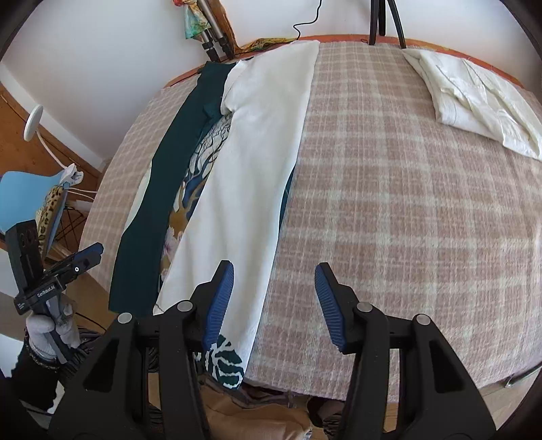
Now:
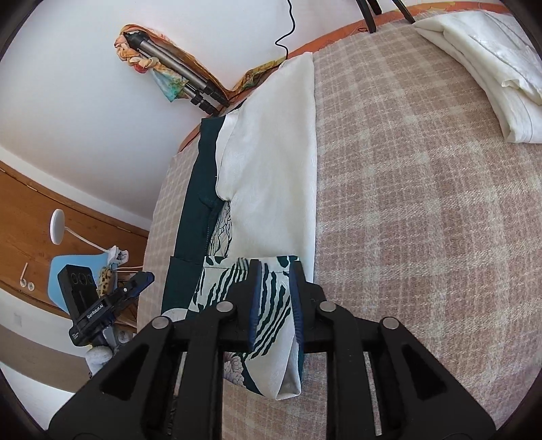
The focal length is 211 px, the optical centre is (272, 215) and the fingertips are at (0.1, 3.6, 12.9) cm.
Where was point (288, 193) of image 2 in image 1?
[283, 114]
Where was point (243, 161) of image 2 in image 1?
[247, 92]
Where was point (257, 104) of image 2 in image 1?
[265, 61]
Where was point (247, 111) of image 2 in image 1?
[255, 64]
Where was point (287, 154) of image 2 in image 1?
[285, 95]
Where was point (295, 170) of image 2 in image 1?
[291, 103]
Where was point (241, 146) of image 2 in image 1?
[248, 82]
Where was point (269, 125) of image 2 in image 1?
[272, 77]
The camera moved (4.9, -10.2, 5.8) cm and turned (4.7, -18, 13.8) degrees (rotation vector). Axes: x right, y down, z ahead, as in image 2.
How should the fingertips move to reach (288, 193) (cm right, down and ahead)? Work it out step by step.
Same point in image 1: (283, 114)
Lens distortion: too large to triangulate
Depth by eye ≈ 19.7 cm
Right of the camera = (x − centre x) × depth ÷ focal length = (288 − 272) × 19.7 ÷ 211 = 1.5 cm
Down from the camera = (y − centre y) × depth ÷ focal length = (193 − 215) × 19.7 ÷ 211 = -2.1 cm
Offset = (right, down, depth) − fingertips = (1.5, -2.1, 19.7) − (0.1, 3.6, 12.9) = (1.4, -5.7, 6.8) cm
Between the fingers? no
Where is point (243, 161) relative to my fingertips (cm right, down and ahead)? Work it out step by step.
Same point in image 1: (247, 92)
Lens distortion: too large to triangulate
Depth by eye ≈ 25.6 cm
Right of the camera ≈ -3.6 cm
Down from the camera ≈ -6.7 cm
Offset = (right, down, depth) − fingertips = (-3.6, -6.7, 25.6) − (0.1, 3.6, 12.9) = (-3.7, -10.3, 12.7) cm
Between the fingers? no
